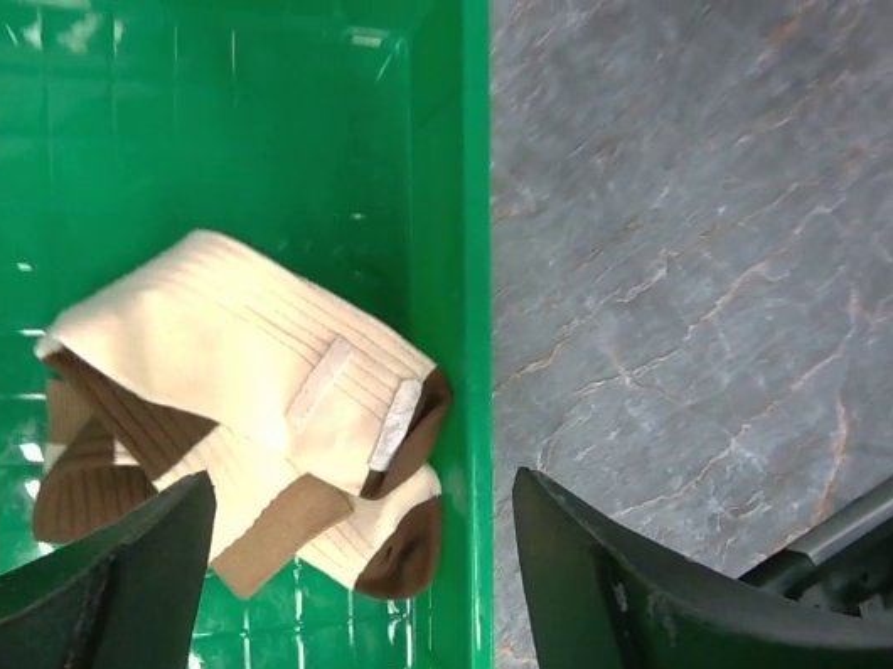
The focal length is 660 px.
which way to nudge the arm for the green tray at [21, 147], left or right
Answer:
left
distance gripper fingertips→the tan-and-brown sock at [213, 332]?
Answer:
around 136mm
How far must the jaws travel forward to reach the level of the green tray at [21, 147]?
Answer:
around 178mm
